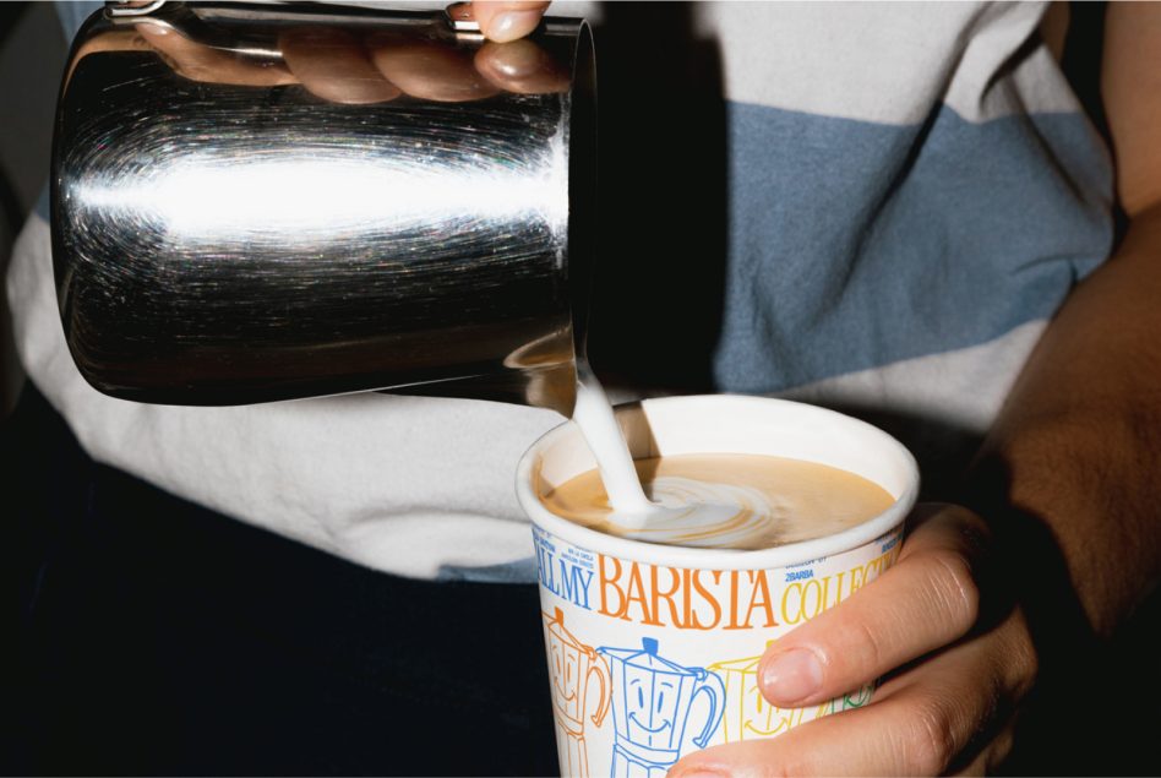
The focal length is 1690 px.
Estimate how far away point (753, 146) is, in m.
0.54
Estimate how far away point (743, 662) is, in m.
0.39
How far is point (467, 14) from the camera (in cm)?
38.9
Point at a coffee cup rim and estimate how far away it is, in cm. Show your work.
Pixel: (725, 556)
Opposite edges: (519, 501), (916, 490)
Size in the image = sqrt((916 - 519)^2 + (501 - 490)^2) = 397 px
Physical size ≈ 9.0 cm
Distance = focal length * physical size / size in the image = 1690 * 9.0 / 397 = 38.3 cm
